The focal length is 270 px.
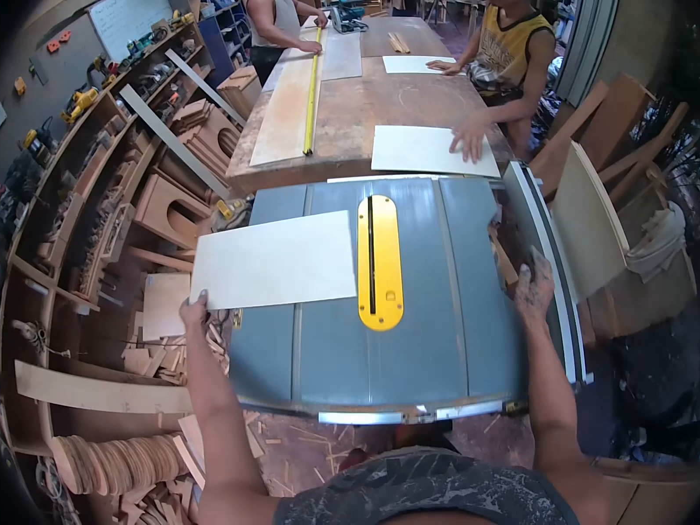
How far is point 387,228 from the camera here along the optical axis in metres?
0.640

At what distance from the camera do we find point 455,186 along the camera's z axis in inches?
26.77

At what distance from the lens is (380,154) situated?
2.509ft

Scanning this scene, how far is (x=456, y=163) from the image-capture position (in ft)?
2.346

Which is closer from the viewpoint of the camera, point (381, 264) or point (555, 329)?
point (555, 329)

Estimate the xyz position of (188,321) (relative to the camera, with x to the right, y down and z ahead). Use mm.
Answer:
(-374, 135, 531)

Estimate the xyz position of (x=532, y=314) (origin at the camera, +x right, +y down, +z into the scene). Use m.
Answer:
(0.326, 0.096, 0.397)

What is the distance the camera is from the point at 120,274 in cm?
124.4

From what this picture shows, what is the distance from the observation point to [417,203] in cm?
66.3

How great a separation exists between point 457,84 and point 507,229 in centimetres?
71.0

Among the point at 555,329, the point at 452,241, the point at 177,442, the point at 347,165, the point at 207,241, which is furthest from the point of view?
the point at 177,442

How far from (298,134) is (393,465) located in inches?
37.09

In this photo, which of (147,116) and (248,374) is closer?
(248,374)

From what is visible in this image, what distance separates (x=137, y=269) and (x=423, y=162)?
71.56 inches

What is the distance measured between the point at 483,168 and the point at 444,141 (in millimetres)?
157

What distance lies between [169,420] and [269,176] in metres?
1.518

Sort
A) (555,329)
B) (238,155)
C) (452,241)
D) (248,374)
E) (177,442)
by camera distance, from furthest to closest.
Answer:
1. (177,442)
2. (238,155)
3. (452,241)
4. (248,374)
5. (555,329)

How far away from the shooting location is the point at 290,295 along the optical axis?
595 mm

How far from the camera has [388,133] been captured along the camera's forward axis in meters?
0.805

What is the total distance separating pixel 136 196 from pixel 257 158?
117.7 cm

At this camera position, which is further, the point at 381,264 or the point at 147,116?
the point at 147,116

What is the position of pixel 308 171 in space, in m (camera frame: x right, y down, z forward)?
(-0.132, -0.282, 0.798)

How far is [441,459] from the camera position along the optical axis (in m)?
0.287
